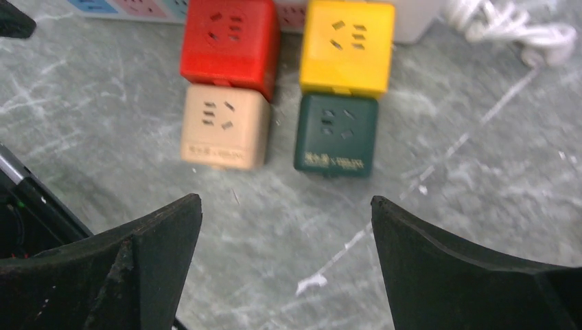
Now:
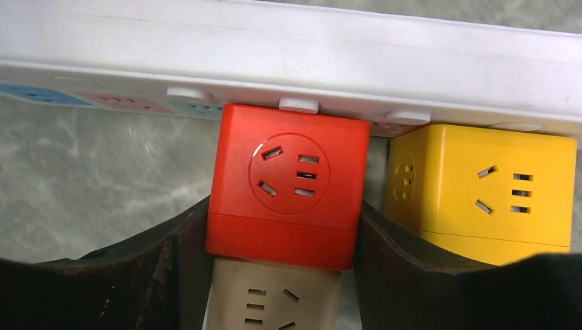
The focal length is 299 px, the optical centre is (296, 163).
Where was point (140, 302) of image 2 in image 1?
on the gripper
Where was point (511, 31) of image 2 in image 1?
out of view
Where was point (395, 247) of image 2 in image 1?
on the gripper
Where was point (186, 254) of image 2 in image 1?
on the gripper
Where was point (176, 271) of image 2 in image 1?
on the gripper
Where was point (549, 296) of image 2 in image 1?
on the gripper
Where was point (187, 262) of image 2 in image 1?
on the gripper
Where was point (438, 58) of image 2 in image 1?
out of view
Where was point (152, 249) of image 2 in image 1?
on the gripper
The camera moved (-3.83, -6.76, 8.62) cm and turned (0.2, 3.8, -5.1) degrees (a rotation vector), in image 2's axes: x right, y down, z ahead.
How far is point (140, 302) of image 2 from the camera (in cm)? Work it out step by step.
Same point in image 1: it moves with the camera, so can't triangulate
Estimated depth ≈ 7.0 cm
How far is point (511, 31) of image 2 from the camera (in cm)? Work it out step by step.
Same point in image 1: out of view, so can't triangulate
Estimated depth ≈ 9.7 cm
